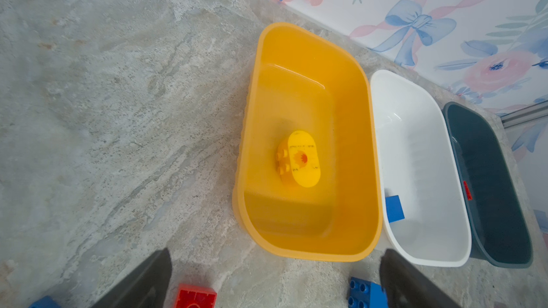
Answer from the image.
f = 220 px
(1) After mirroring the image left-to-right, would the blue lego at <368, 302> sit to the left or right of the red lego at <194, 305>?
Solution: Left.
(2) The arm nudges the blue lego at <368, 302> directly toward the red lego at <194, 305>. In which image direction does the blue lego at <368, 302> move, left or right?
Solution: Left.
